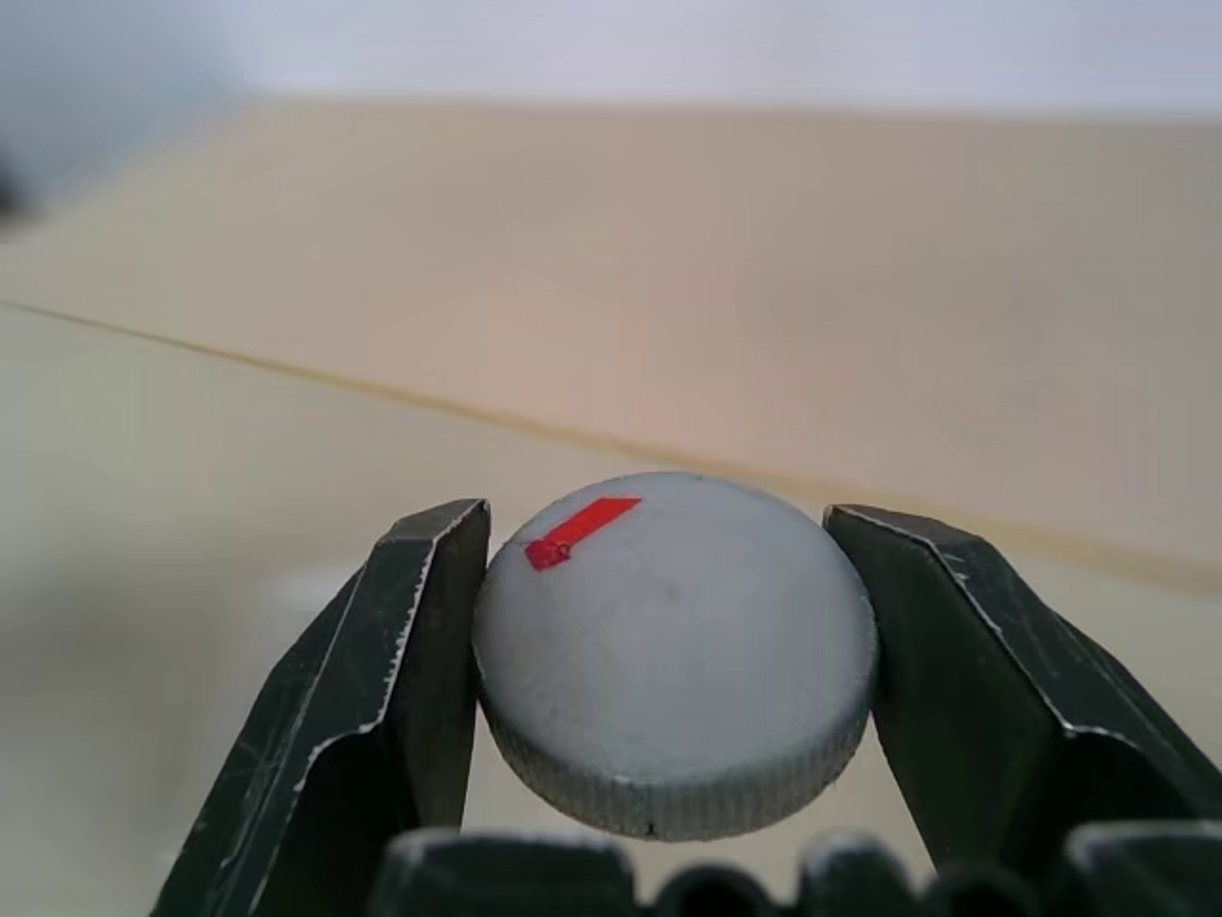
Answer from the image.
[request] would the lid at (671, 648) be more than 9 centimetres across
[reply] No.
